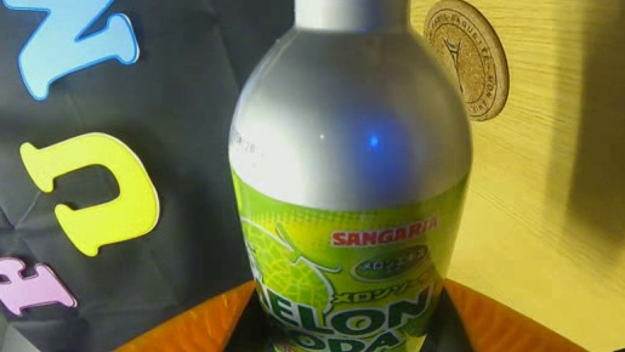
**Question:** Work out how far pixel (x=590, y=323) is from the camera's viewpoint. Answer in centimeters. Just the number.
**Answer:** 19.2

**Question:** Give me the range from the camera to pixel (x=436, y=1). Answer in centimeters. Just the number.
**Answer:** 22.5

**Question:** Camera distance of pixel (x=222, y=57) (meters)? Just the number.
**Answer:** 0.662

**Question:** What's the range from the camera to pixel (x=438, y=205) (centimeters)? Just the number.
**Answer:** 8.7

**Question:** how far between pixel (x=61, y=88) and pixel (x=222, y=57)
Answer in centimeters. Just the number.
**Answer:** 33.5

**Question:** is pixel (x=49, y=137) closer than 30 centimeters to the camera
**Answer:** No

